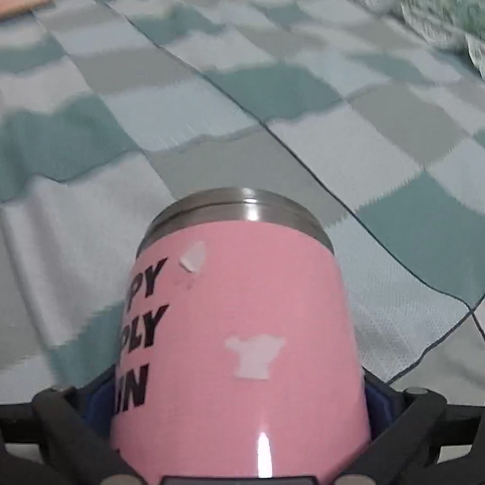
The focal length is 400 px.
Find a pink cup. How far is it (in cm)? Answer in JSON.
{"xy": [239, 348], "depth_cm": 8.5}
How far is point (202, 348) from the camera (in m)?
0.085
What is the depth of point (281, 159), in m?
0.268
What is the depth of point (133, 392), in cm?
8.6
